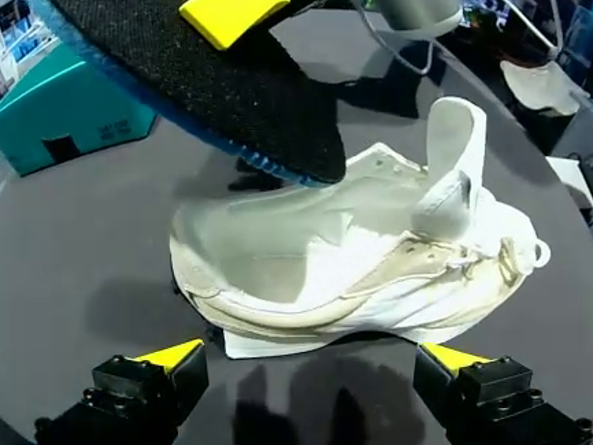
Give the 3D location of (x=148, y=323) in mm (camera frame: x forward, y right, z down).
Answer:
(214, -128, 83)

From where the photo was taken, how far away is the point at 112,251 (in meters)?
0.254

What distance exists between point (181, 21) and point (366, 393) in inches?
9.15

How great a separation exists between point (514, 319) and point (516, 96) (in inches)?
72.08

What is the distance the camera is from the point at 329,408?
0.576 feet

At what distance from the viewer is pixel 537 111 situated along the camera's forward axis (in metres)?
1.215

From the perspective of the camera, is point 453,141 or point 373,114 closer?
point 453,141

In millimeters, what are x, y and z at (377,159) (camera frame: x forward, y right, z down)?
(153, 44, -35)

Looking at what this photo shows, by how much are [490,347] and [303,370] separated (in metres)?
0.162

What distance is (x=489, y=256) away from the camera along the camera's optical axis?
148 millimetres

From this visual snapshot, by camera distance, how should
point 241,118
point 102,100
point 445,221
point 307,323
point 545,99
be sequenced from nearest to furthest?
1. point 241,118
2. point 445,221
3. point 307,323
4. point 102,100
5. point 545,99

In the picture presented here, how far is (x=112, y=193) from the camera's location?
29.9 cm

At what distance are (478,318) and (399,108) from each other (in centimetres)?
30.9

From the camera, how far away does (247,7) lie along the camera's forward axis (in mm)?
75

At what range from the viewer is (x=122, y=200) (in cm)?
29.2

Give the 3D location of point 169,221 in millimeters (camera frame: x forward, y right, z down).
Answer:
(273, -128, -3)

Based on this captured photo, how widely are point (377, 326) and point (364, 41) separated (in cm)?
61.3

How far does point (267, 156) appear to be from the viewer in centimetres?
7.5

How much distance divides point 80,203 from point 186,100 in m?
0.346

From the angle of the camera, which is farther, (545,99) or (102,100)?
(545,99)

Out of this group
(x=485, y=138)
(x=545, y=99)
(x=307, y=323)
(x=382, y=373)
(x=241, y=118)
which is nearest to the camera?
(x=241, y=118)

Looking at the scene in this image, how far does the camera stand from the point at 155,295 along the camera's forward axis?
22.8 cm

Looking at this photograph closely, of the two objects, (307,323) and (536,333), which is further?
(536,333)
